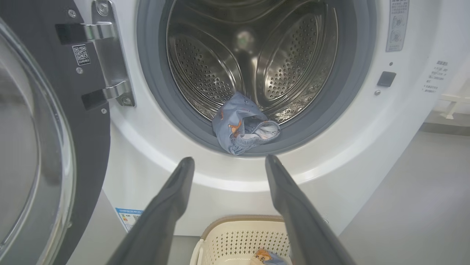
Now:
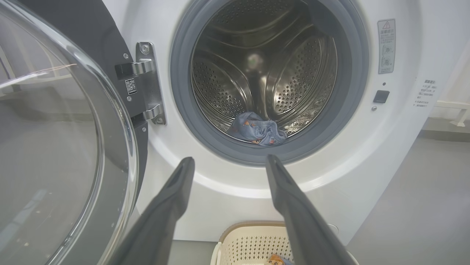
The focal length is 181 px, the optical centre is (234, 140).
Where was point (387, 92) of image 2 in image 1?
[393, 74]
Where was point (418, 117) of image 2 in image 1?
[425, 104]
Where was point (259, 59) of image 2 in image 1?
[249, 38]
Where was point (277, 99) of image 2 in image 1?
[269, 84]
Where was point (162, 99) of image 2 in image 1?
[128, 75]
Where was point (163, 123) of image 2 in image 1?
[132, 104]
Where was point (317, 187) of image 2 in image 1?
[310, 180]
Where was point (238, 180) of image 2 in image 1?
[223, 171]
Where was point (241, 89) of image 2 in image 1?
[229, 72]
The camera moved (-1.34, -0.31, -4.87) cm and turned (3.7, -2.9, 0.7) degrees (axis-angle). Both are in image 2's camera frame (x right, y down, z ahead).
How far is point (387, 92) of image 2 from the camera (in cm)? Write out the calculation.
Match in image 1: (393, 74)
Lens distortion: too large to triangulate
Estimated depth ≈ 30.8 cm
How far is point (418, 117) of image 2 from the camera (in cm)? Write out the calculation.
Match in image 1: (425, 104)
Lens distortion: too large to triangulate
Estimated depth ≈ 30.9 cm
